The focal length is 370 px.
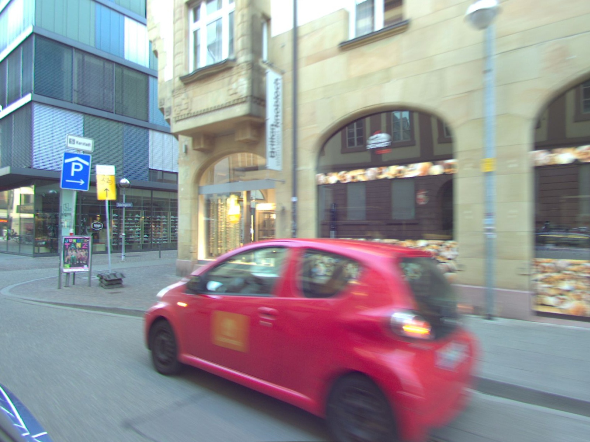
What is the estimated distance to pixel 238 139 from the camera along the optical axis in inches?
353

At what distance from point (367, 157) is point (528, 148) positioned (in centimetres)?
591

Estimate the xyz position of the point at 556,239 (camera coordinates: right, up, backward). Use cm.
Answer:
(485, -34, -674)

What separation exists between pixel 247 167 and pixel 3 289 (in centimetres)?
721

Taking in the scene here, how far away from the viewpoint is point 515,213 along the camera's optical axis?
5.58 m

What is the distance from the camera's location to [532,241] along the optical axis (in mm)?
5526

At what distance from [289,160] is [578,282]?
226 inches

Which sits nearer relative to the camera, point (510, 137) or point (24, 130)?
point (510, 137)

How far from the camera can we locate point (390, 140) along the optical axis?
7.03 m

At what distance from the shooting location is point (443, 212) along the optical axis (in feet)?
40.0

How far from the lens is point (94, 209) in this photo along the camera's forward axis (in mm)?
34589

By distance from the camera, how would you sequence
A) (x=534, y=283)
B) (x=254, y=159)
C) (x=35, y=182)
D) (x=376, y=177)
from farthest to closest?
(x=35, y=182) > (x=254, y=159) > (x=376, y=177) > (x=534, y=283)

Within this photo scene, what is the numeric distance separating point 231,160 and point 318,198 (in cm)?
422

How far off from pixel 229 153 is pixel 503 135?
6547 millimetres

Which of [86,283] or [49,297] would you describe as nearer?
[49,297]

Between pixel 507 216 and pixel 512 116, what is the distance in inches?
58.9

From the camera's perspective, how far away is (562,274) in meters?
5.40

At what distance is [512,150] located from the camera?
5.63m

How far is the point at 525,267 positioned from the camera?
551cm

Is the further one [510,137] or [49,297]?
[49,297]

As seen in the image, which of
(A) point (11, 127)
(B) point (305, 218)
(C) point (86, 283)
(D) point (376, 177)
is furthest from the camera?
(A) point (11, 127)

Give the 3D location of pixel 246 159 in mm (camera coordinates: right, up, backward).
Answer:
(-1468, 1805, -11124)

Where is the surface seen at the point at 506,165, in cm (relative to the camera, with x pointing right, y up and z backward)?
(331, 84, -569)
